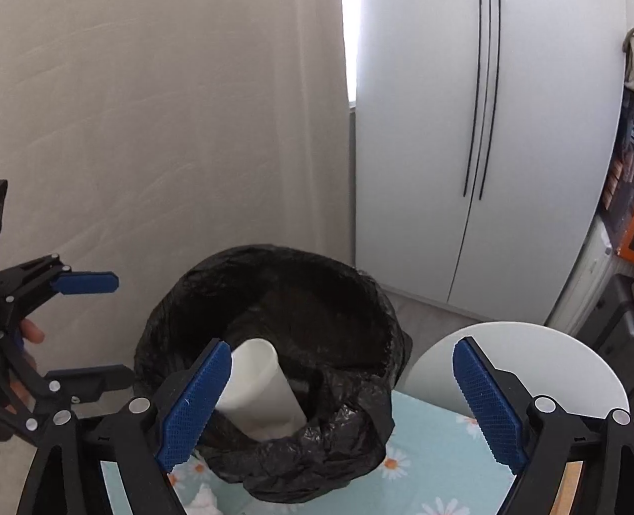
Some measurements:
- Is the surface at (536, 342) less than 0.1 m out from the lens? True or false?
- False
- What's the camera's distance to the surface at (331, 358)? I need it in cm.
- 37.1 cm
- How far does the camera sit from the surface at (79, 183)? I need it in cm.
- 39.8 cm
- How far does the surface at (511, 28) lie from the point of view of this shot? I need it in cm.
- 62.1 cm
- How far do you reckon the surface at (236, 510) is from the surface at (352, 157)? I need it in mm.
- 1244 mm
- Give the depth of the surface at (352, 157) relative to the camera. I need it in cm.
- 124.8 cm
